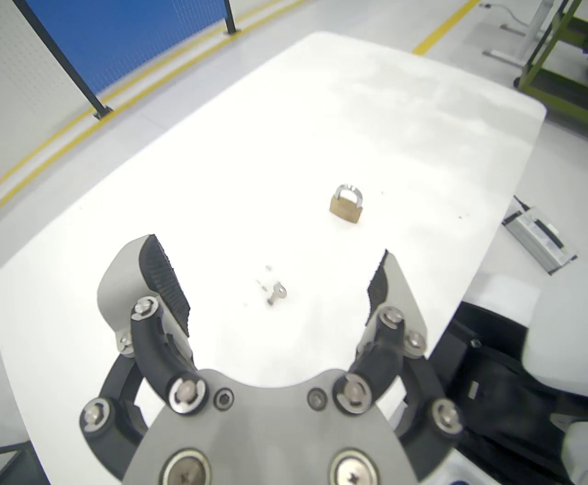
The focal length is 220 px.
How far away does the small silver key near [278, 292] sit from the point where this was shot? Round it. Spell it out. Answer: twenty-eight centimetres
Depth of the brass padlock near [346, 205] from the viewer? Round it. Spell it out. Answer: thirty centimetres
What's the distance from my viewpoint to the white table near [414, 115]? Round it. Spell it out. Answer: forty-one centimetres
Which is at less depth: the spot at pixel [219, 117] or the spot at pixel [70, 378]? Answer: the spot at pixel [70, 378]
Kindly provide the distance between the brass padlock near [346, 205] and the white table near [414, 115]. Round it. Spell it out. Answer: twenty-eight centimetres
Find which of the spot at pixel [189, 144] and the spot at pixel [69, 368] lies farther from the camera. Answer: the spot at pixel [189, 144]
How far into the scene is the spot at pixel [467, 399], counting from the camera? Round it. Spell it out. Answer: forty-nine centimetres
